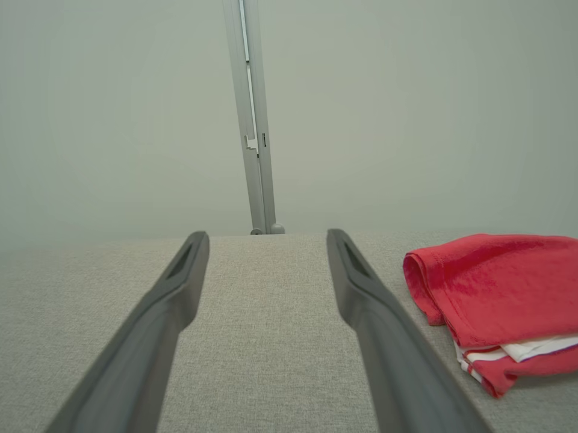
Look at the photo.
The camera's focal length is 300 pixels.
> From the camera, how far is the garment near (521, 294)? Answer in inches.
11.0
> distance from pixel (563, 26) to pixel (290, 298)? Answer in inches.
33.2
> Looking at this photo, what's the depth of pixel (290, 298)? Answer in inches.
13.6
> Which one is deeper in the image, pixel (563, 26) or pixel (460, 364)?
pixel (563, 26)
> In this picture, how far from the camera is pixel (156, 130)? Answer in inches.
30.1
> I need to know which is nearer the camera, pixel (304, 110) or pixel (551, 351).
pixel (551, 351)
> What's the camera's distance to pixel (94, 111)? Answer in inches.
29.4
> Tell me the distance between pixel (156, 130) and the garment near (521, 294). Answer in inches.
31.6
